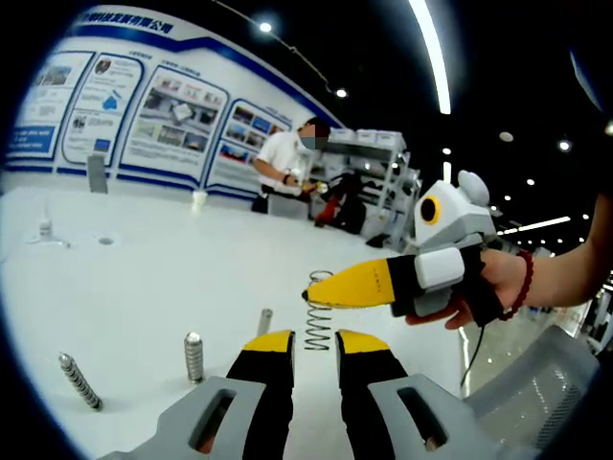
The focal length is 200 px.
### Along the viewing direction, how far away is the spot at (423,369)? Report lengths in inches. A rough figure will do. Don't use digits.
nine inches

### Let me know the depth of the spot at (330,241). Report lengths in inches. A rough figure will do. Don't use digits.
forty-three inches

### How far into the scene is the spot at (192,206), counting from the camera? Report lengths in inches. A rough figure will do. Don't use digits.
thirty-four inches

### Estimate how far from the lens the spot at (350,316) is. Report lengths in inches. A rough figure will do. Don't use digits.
thirteen inches

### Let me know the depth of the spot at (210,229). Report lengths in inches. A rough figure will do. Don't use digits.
twenty-four inches

